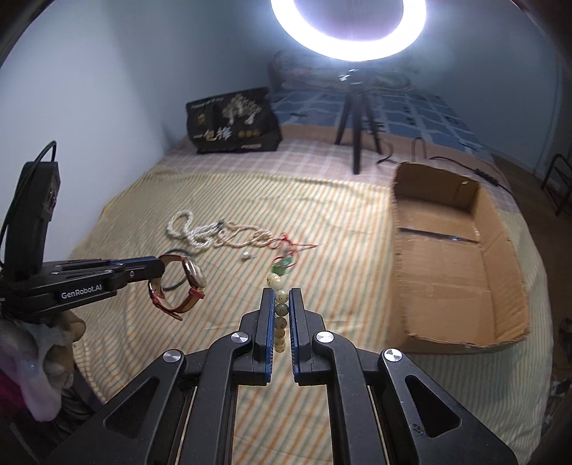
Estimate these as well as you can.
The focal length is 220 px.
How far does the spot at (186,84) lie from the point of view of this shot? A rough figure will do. I'd estimate 56cm.
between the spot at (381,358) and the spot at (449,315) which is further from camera The spot at (449,315), by depth.
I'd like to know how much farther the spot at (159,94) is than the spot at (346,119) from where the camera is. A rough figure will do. About 7cm.
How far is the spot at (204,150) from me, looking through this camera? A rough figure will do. About 53cm.
